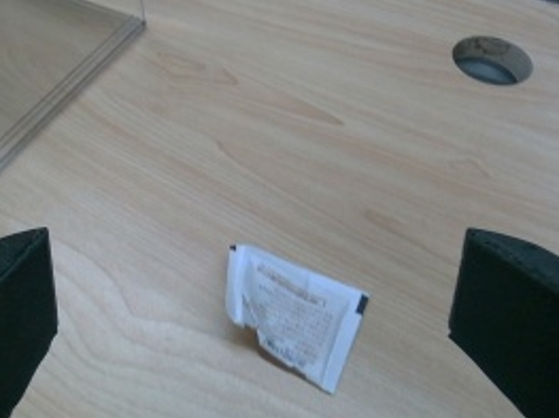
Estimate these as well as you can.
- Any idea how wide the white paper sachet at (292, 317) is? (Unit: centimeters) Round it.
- 6 cm
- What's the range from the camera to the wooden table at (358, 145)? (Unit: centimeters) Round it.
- 27 cm
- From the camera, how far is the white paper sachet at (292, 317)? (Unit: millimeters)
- 204 mm
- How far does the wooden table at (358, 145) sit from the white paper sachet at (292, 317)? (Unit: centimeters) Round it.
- 12 cm
